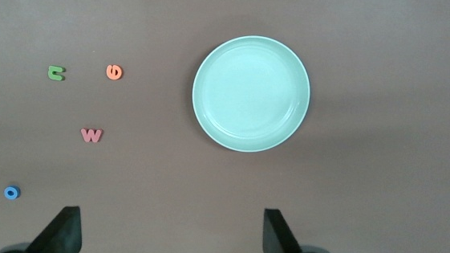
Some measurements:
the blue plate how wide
196 mm
